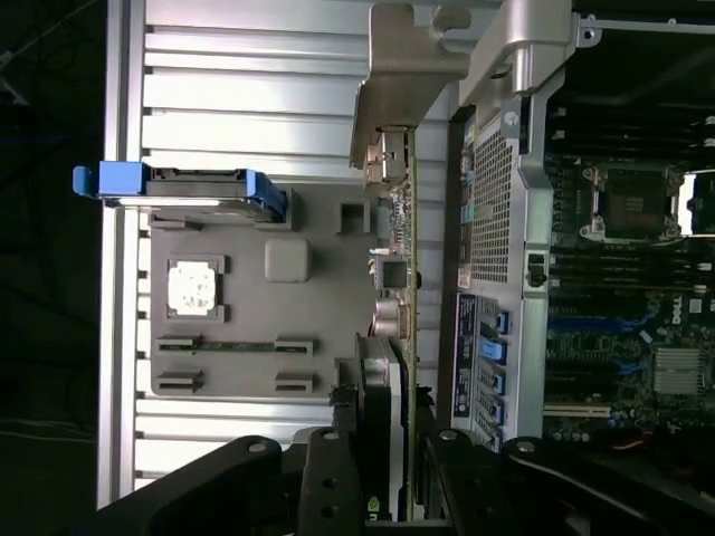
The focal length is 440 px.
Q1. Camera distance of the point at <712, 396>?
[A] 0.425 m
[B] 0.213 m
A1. A

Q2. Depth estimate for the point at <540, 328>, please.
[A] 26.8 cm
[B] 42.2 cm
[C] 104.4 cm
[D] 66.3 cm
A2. A

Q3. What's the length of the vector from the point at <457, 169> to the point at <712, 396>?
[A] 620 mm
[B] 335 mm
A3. B

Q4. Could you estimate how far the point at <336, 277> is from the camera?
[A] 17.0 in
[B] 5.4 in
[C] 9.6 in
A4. A

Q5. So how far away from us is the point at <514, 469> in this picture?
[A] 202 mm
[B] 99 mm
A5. B

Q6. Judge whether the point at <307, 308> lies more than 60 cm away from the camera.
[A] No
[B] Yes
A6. A

